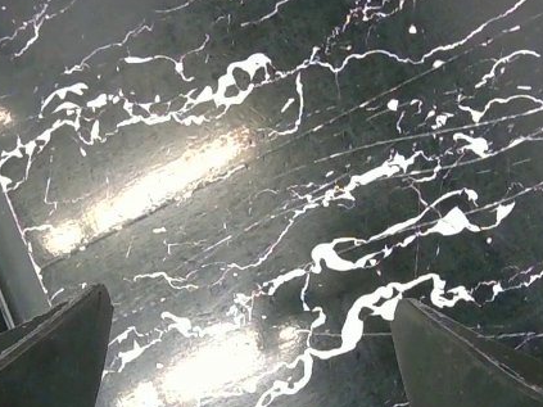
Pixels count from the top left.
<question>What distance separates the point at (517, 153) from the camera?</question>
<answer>30.2 cm</answer>
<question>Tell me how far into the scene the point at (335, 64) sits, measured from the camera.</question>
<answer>32.5 cm</answer>
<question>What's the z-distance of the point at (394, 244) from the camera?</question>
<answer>30.3 cm</answer>
